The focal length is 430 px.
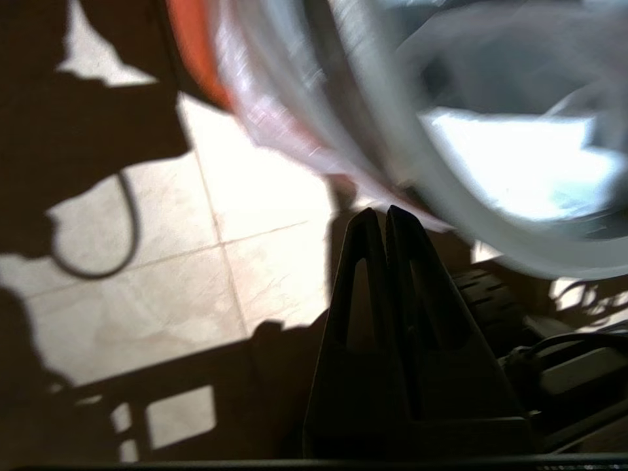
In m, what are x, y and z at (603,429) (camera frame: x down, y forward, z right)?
(0.145, 0.299, 0.216)

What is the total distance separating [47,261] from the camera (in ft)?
1.169

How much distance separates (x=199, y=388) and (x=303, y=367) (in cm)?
10.6

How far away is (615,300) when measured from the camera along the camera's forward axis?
25.65 inches

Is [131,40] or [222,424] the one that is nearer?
[131,40]

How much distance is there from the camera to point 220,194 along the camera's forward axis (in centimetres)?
38.5

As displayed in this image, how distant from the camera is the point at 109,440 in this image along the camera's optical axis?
1.348ft

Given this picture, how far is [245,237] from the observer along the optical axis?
40.1 cm

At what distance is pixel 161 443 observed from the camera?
16.80 inches

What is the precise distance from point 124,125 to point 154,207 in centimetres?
7.0

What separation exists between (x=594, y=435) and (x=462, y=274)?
20.2 cm

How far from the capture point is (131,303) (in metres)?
0.385

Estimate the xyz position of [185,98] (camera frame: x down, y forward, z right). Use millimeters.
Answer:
(-109, 347, -102)

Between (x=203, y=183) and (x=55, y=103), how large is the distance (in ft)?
0.388

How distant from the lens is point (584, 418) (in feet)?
1.004

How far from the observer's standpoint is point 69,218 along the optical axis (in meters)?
0.352

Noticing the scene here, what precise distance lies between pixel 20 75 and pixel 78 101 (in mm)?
36

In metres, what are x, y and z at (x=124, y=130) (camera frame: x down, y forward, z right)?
(-0.081, 0.341, -0.146)

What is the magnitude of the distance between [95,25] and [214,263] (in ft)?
0.669
